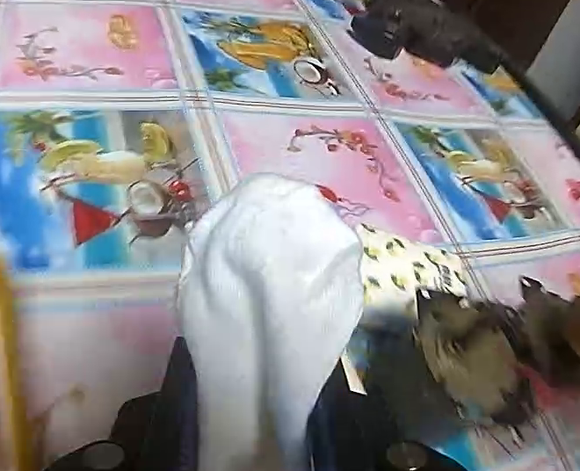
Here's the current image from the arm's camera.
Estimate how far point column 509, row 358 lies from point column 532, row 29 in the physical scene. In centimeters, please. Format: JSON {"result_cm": 166.9}
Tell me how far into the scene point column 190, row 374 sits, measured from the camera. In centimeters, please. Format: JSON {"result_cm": 10.4}
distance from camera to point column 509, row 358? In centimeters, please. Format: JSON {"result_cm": 23.5}
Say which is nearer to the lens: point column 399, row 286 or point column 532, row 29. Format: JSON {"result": "point column 399, row 286"}
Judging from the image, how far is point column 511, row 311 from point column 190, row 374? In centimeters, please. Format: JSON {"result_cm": 19.5}
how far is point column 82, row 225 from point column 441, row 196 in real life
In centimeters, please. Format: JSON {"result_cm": 25.4}
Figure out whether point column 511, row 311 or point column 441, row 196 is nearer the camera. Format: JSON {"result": "point column 511, row 311"}
